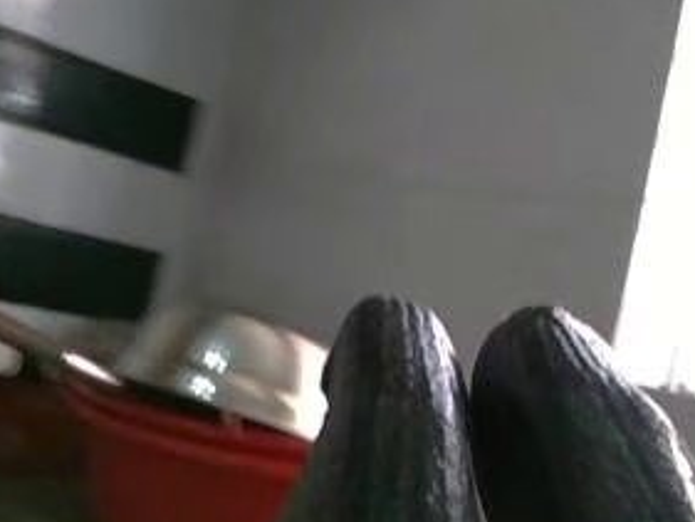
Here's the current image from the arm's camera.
[INFO] Euclidean the spot at [646, 466]–the spot at [58, 171] (metres): 1.067
[INFO] deeper of the spot at [646, 466] and the spot at [137, 402]: spot at [137, 402]
[INFO] the spot at [503, 85] depth (from camera) (metres): 0.880
[INFO] measured depth of the spot at [208, 411] (metres): 0.669
[INFO] farther of the spot at [58, 171] and the spot at [293, 429]: spot at [58, 171]
